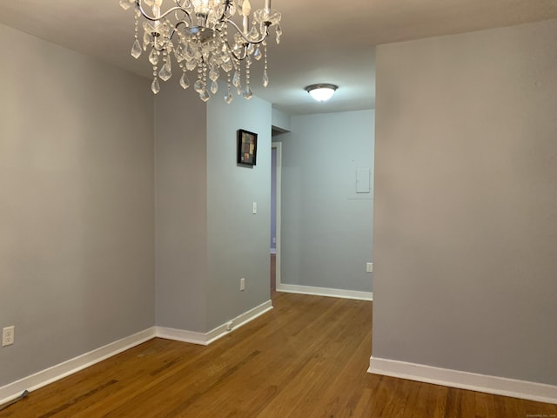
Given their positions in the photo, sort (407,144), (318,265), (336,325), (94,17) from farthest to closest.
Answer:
(318,265) → (336,325) → (407,144) → (94,17)

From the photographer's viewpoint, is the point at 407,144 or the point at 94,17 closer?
the point at 94,17

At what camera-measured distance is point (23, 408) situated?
2381 mm

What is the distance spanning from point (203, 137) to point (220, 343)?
5.89 feet

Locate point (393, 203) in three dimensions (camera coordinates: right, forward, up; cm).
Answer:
(82, 283, 4)

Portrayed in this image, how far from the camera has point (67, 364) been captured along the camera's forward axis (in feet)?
9.31

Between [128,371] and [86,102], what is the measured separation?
2.01 meters

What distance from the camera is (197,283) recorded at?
3492 millimetres

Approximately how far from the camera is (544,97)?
245 cm

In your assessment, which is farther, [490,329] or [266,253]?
[266,253]

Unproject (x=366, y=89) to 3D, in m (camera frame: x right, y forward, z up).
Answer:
(0.86, 3.88, 1.17)

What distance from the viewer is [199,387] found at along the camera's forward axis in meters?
2.68

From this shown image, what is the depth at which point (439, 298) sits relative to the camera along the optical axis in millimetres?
2709

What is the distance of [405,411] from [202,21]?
2346 millimetres

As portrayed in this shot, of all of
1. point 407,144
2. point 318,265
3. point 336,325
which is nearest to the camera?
point 407,144

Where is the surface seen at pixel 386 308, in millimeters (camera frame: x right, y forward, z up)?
(778, 2863, -715)

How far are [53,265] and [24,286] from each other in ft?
0.74

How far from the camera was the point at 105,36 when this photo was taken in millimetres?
2596

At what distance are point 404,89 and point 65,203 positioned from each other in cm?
252

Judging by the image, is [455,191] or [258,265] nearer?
[455,191]

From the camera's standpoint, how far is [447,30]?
8.34 ft

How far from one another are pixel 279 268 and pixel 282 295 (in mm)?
409

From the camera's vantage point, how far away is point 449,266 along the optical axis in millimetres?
2684
